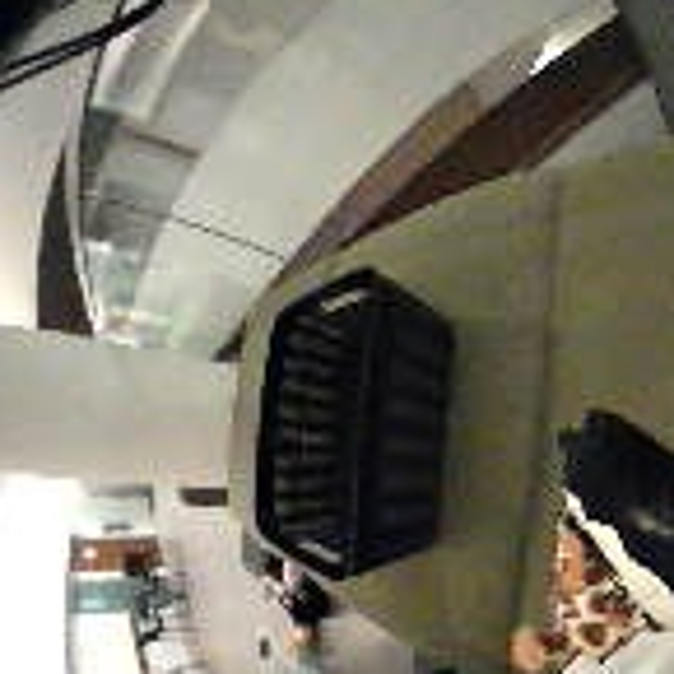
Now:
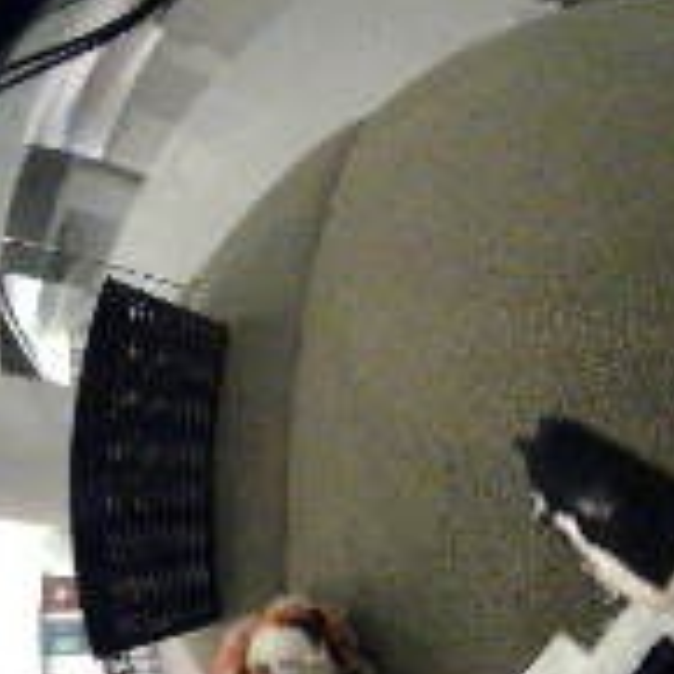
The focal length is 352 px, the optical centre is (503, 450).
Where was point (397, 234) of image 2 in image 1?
[635, 299]
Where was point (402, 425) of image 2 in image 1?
[652, 411]
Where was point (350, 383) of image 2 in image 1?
[610, 384]
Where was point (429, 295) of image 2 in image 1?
[666, 345]
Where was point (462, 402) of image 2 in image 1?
out of view
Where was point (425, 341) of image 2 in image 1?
[665, 370]
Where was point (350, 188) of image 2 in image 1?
[577, 246]
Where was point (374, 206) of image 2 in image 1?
[608, 271]
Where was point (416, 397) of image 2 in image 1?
[661, 398]
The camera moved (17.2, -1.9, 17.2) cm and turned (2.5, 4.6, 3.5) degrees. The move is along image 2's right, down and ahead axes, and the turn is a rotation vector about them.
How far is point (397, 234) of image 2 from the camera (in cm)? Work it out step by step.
In image 1: (635, 299)
Lens distortion: too large to triangulate
Estimated depth ≈ 19.6 cm
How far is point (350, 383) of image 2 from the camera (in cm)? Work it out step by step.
In image 1: (610, 384)
Lens distortion: too large to triangulate
Estimated depth ≈ 20.0 cm
